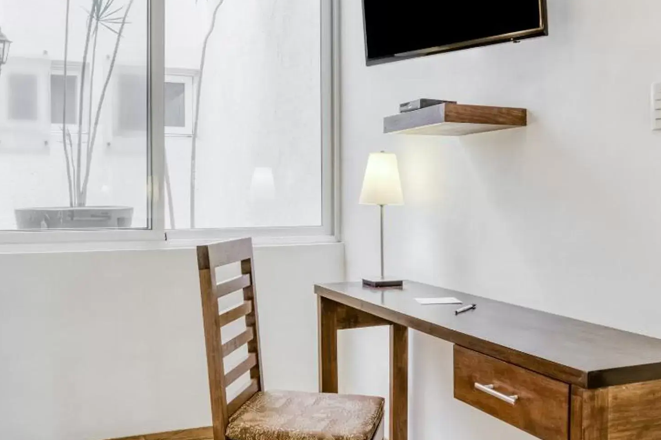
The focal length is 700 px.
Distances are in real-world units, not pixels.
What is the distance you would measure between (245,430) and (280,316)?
4.21 ft

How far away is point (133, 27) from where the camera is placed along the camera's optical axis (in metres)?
3.01

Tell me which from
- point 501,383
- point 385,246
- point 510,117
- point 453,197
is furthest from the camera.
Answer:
point 385,246

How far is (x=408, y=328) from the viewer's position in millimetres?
2698

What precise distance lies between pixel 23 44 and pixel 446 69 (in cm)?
172

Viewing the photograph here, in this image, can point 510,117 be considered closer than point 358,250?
Yes

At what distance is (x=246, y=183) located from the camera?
3.27 metres

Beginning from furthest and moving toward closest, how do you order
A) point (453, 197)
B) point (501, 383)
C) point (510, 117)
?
point (453, 197) > point (510, 117) > point (501, 383)

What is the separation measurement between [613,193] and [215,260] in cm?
112

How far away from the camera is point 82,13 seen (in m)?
2.95

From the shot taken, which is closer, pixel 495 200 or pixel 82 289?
pixel 495 200

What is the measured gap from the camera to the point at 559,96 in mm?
1946

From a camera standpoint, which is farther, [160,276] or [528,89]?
[160,276]

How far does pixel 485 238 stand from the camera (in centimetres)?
229

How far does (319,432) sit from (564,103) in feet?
3.71

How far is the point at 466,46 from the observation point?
7.00 ft

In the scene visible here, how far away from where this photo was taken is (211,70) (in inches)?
125

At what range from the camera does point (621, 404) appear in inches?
54.9

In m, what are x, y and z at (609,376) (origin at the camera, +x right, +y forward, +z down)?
(0.54, 1.36, 0.30)

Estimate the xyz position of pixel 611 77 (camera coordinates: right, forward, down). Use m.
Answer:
(0.72, 1.77, -0.37)

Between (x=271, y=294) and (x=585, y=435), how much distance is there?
1975mm

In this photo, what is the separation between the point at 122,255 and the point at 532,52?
6.01 feet

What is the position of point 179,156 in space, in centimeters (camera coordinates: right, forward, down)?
(-67, 314, -28)
